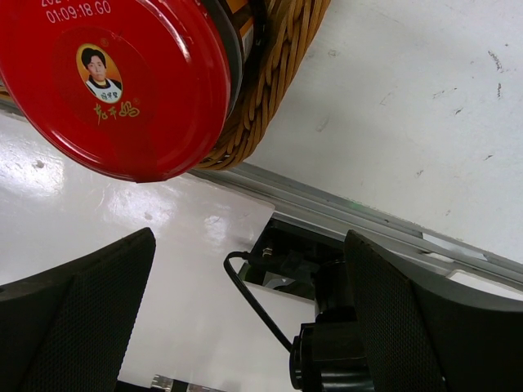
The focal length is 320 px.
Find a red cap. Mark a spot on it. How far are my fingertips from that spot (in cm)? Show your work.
Where the fingertips would meet: at (248, 236), depth ≈ 14.9 cm
Red cap: at (122, 81), depth ≈ 8.5 cm
Ahead = object depth − fingertip depth = 8.5 − 14.9 = -6.4 cm
Right of the fingertips ≈ -3.1 cm
Down from the fingertips ≈ -4.9 cm
Total distance = √(ahead² + right² + down²) = √((-6.4)² + (-3.1)² + (-4.9)²) = 8.6 cm
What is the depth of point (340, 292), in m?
0.293
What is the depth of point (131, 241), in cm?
12.8
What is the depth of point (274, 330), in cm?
30.2
